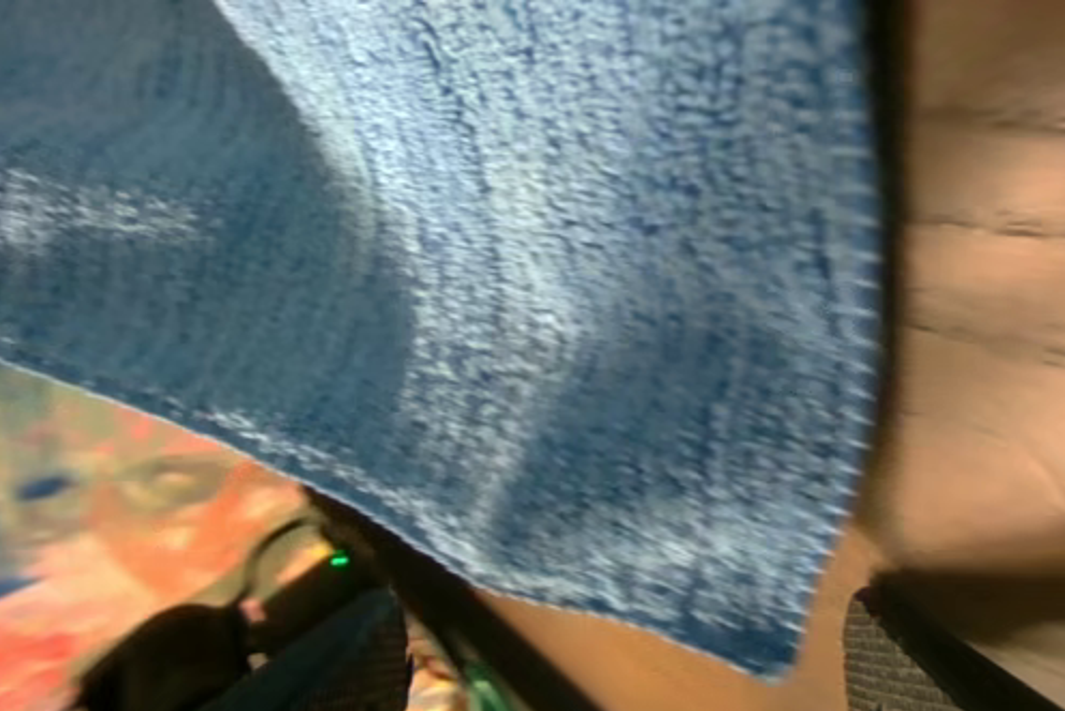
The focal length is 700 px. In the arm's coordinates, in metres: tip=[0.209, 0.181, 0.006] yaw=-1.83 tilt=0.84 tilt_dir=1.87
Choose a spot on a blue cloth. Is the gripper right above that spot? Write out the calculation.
Blue cloth: at (449, 243)
Spot straight below the gripper: (648, 611)
Gap right in the image ~ -0.064 m
Gap up in the image ~ 0.020 m
Image right, in the arm's axes = (cos(yaw), sin(yaw)) = (cos(-1.83), sin(-1.83)) = (-0.256, -0.967)
Image up, in the arm's axes = (-sin(yaw), cos(yaw)) = (0.967, -0.256)
Move = gap right * image right + gap up * image up = -0.064 * (-0.256, -0.967) + 0.020 * (0.967, -0.256) = (0.036, 0.057) m
Goal = tip + move = (0.209, 0.181) + (0.036, 0.057) = (0.245, 0.238) m
Length of the move = sqrt(0.036**2 + 0.057**2) = 0.067 m
Lined up (within 0.02 m)? 0.067 >= 0.02, so no
